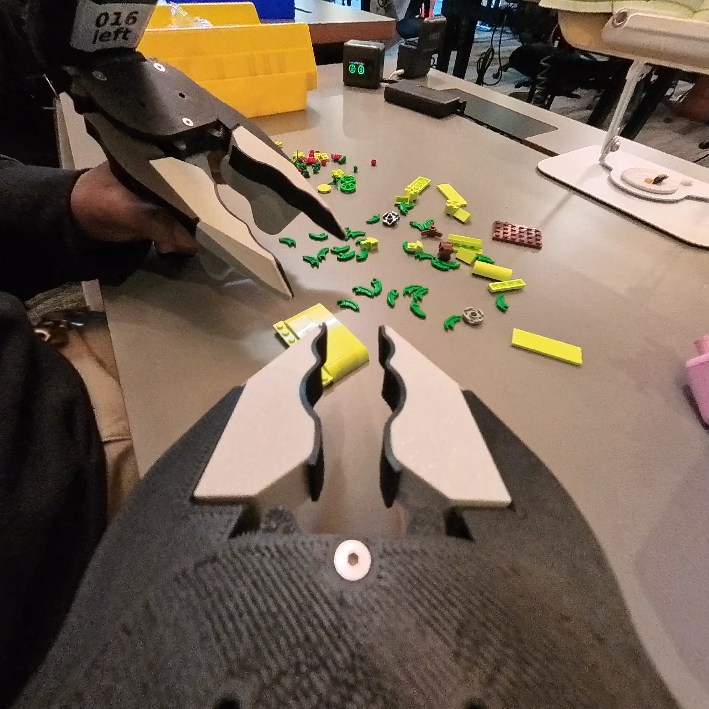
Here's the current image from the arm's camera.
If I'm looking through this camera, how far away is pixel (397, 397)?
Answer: Roughly 4.0 in
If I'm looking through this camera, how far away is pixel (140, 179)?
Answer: Roughly 6.2 in
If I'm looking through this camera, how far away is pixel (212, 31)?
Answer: Roughly 15.1 in
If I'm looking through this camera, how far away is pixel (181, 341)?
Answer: Roughly 8.5 in
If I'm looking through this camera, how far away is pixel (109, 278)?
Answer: Roughly 9.7 in
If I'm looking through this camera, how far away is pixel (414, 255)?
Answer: Roughly 11.3 in
